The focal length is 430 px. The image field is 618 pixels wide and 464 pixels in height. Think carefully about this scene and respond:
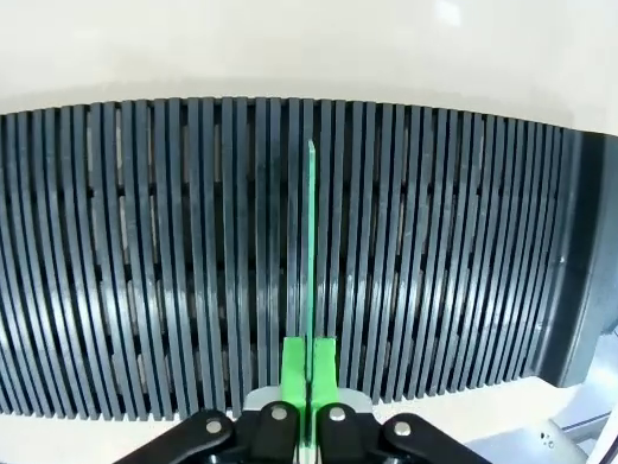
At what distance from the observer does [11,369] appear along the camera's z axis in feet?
0.646

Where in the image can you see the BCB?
(312,249)

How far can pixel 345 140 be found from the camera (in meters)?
0.211

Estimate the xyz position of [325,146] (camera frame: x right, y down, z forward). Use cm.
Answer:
(0.8, -4.2, 20.6)

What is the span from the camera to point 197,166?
0.641 ft

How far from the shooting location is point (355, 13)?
21.4 cm

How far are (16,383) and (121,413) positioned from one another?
6.9 centimetres

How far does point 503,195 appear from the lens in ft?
0.764

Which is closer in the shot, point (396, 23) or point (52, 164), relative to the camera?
point (52, 164)

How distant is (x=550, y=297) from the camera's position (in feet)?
0.847

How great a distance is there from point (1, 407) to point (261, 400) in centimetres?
21.0

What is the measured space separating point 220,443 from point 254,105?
15.5cm

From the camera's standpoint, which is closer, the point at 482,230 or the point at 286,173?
the point at 286,173

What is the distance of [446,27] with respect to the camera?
8.87 inches

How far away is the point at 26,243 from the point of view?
187mm

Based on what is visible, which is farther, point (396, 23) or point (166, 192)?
point (396, 23)

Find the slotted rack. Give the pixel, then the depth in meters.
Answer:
[101,273], 0.201 meters

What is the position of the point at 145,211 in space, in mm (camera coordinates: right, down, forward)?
(-79, -10, 195)

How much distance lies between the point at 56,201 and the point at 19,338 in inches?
3.39
